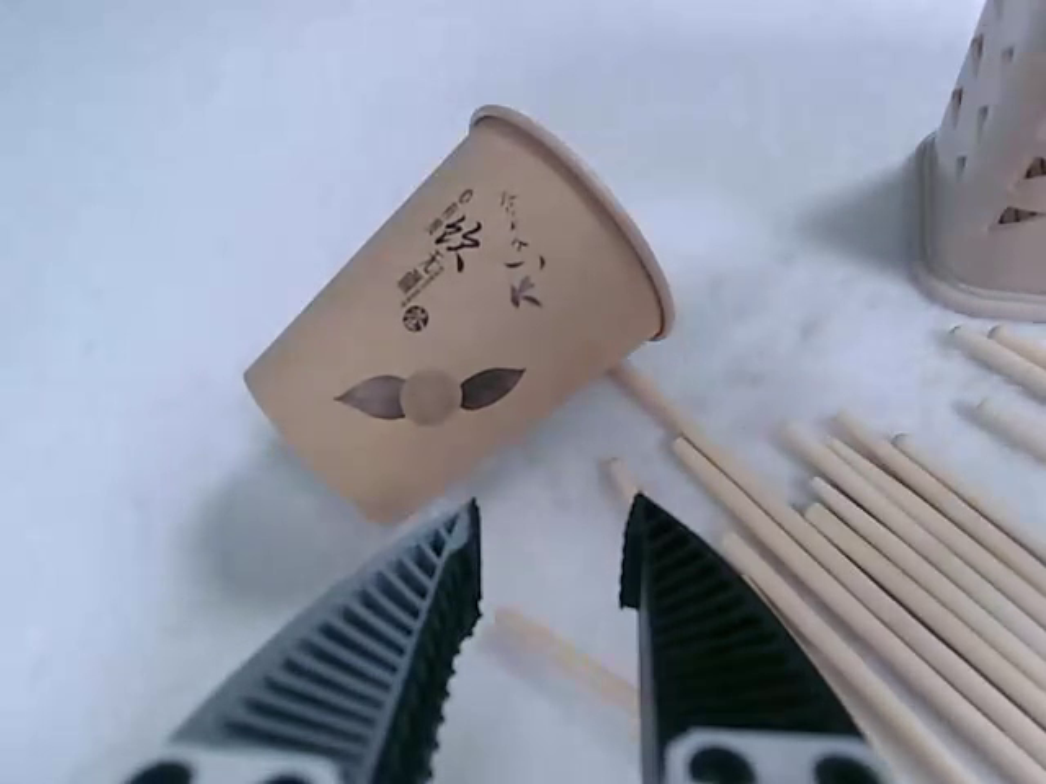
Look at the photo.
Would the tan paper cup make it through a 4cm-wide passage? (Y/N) N
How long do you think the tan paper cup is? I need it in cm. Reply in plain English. 7.7cm, roughly.
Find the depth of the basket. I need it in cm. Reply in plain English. That's 15.3cm.
